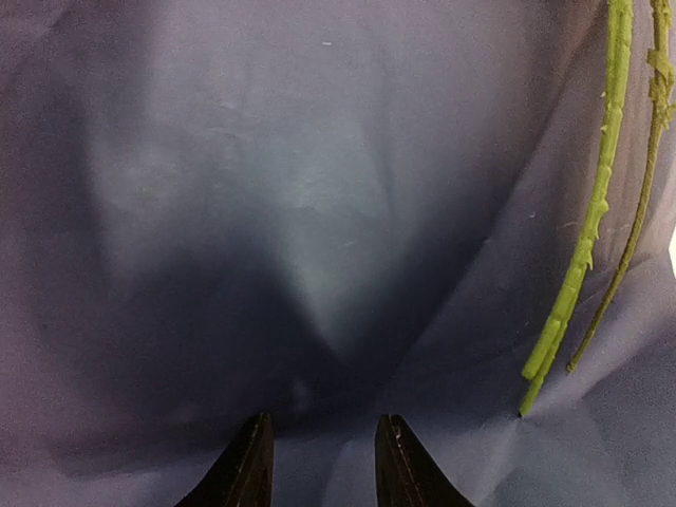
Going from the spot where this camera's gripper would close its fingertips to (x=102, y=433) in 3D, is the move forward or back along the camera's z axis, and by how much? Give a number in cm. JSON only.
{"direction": "back", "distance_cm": 2.0}

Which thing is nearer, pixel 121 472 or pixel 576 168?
pixel 121 472

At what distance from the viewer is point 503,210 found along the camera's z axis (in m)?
0.11

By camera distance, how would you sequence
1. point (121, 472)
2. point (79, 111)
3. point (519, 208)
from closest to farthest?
point (79, 111) < point (121, 472) < point (519, 208)

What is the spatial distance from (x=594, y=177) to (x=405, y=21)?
116mm

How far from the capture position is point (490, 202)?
10.6cm

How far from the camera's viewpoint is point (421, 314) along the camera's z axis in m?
0.11

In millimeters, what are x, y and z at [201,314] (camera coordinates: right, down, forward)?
(-29, 15, 78)

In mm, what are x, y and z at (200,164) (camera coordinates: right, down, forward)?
(-26, -17, 69)

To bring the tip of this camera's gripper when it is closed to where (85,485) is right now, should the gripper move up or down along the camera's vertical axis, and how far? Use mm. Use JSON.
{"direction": "down", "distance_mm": 19}

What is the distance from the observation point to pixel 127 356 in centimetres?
7.2

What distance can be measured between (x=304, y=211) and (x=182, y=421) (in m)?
0.06

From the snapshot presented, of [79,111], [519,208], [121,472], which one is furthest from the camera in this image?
[519,208]

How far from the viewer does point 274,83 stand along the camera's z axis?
0.233ft

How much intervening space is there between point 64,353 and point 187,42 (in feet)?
0.24

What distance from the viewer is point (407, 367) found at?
0.356 ft

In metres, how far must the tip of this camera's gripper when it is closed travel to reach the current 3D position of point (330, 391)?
0.01

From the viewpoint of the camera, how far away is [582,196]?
5.17 inches

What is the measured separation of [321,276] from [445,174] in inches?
1.75

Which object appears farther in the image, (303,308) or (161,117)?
(303,308)

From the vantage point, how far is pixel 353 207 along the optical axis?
0.09 metres

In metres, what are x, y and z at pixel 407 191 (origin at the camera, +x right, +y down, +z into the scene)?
(0.021, -0.014, 0.092)

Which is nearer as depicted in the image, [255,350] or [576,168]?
[255,350]

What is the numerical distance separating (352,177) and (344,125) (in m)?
0.01

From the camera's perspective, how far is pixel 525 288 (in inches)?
4.91

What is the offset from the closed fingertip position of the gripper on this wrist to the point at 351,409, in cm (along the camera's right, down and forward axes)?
(0.6, -0.2, 0.8)

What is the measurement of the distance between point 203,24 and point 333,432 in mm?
113
